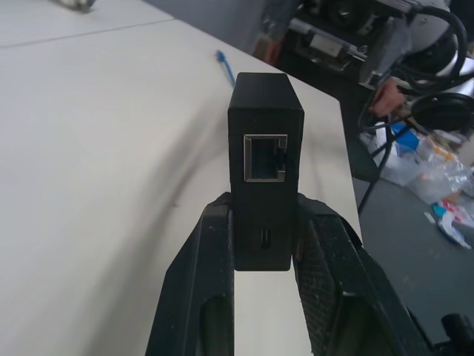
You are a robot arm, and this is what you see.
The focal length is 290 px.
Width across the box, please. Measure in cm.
2.0

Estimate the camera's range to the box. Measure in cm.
8.4

